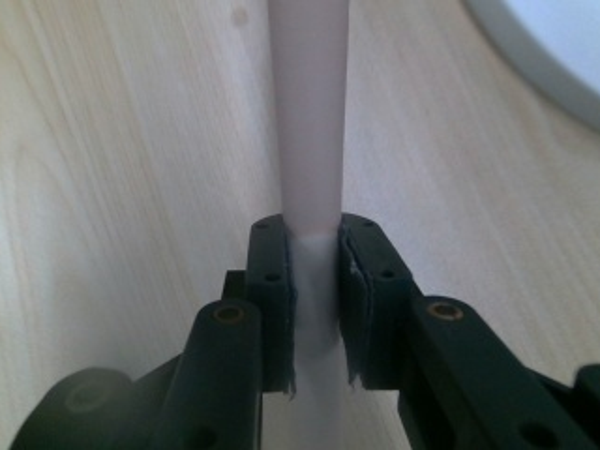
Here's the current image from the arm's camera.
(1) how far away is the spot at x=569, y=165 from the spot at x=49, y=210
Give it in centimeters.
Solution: 16.3 cm.
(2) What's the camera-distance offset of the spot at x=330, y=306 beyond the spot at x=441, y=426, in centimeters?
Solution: 3.2 cm.
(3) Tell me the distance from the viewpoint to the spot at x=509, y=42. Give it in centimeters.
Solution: 13.1 cm.
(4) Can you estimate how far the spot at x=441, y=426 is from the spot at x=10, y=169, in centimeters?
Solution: 13.7 cm.
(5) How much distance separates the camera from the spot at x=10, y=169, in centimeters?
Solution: 12.3 cm.
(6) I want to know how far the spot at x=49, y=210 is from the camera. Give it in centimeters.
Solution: 12.3 cm.
